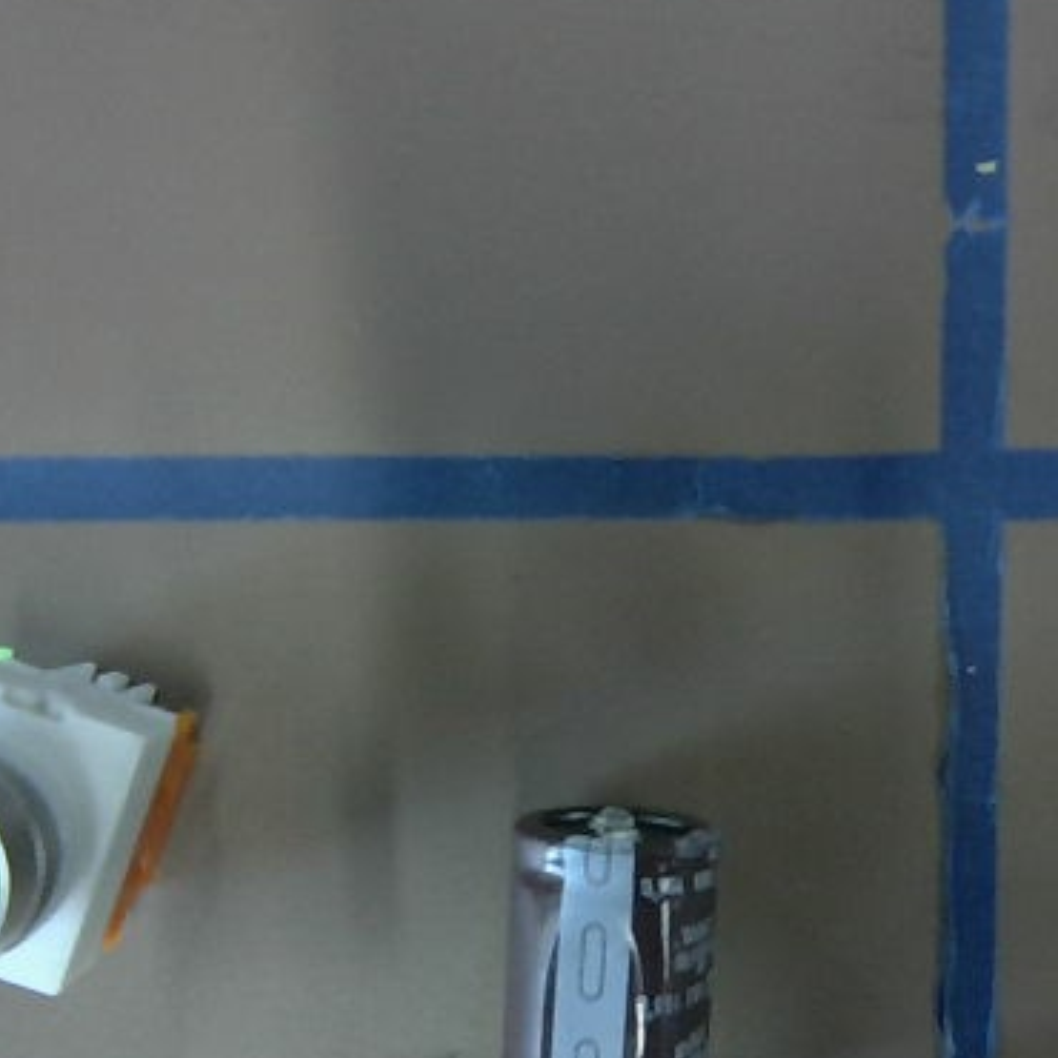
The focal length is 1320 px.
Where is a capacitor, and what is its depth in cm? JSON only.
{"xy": [616, 882], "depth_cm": 17.8}
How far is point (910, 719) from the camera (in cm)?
20.8
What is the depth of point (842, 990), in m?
0.21
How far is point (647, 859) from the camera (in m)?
0.18
